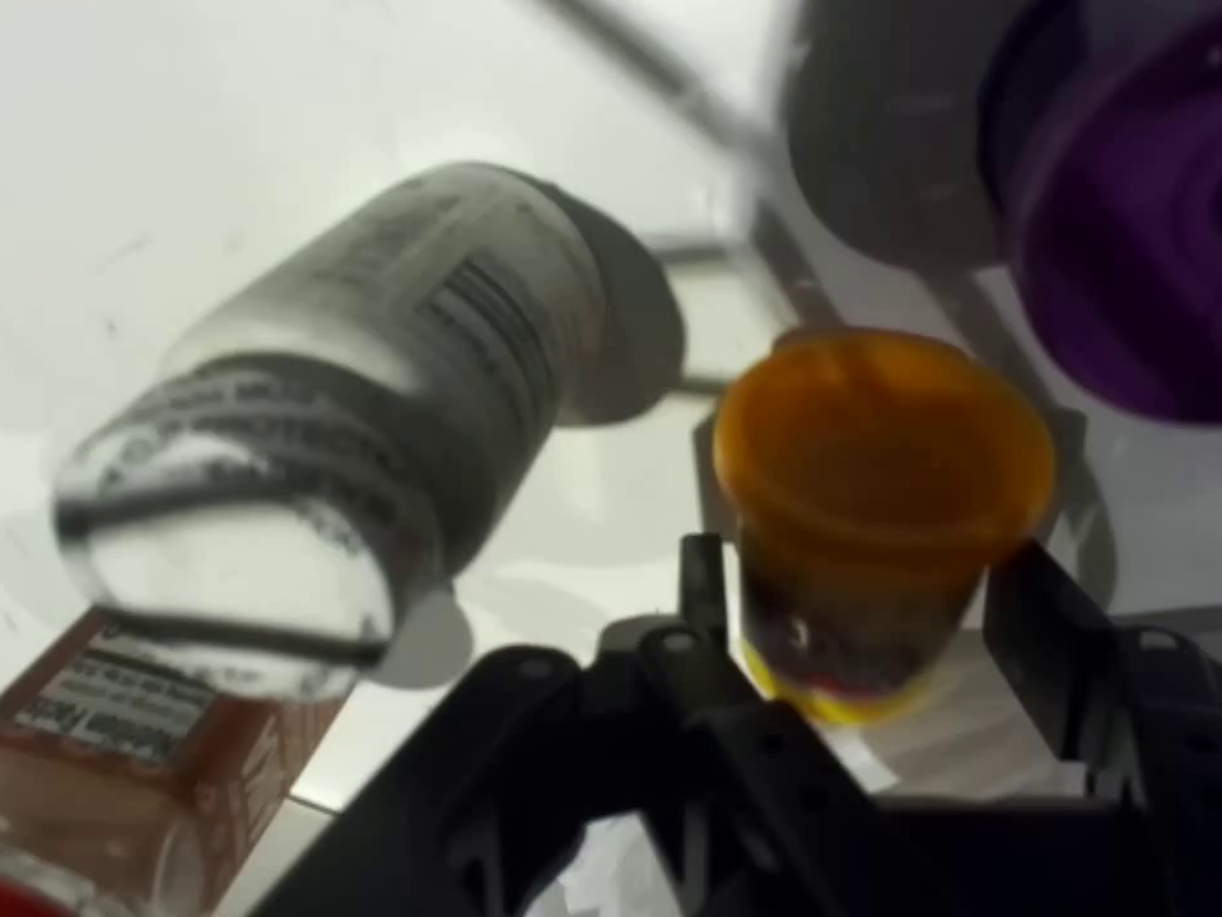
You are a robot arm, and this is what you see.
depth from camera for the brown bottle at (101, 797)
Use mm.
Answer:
Looks like 148 mm.
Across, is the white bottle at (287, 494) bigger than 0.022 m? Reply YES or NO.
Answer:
YES.
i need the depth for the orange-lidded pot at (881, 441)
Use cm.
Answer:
That's 14.8 cm.
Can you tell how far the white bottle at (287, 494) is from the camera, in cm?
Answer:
Roughly 9.2 cm from the viewpoint.
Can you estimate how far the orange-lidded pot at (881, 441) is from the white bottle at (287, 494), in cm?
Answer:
Somewhere around 9.0 cm.
